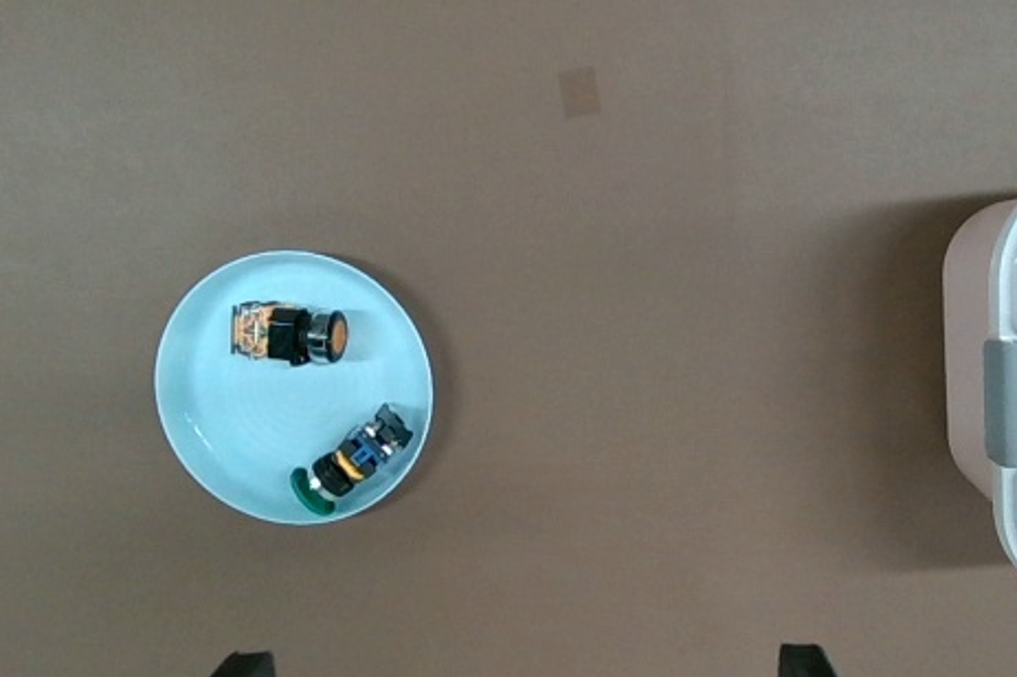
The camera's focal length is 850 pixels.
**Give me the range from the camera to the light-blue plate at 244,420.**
58.0 centimeters, roughly.

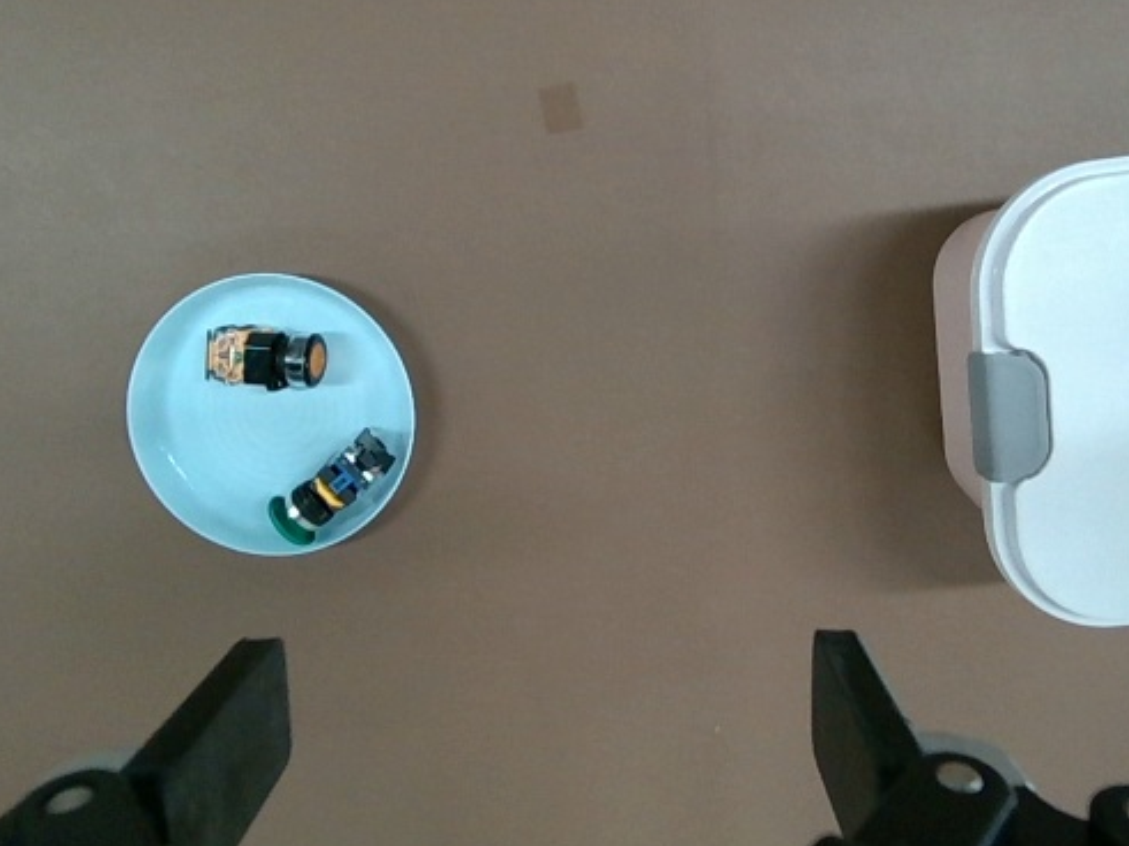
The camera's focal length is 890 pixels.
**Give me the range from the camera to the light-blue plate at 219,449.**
58.7 centimeters, roughly.

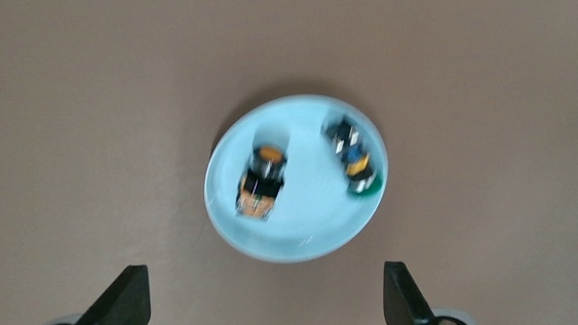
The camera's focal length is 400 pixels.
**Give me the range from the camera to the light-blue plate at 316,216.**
43.2 centimeters, roughly.

